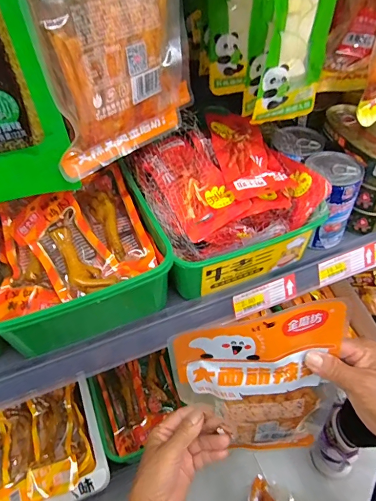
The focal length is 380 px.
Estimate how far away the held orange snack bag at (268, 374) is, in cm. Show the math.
Edges: (167, 345), (340, 345)
True size ≈ 18.2 cm
Size in pixels = 340 - 167 = 173 px
Depth = focal length * true size / size in pixels = 380 * 18.2 / 173 = 40.0 cm
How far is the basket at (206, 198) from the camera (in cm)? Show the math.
Edges: (183, 110), (251, 279)
True size ≈ 23.6 cm
Size in pixels = sqrt((251 - 183)^2 + (279 - 110)^2) = 182 px
Depth = focal length * true size / size in pixels = 380 * 23.6 / 182 = 49.3 cm
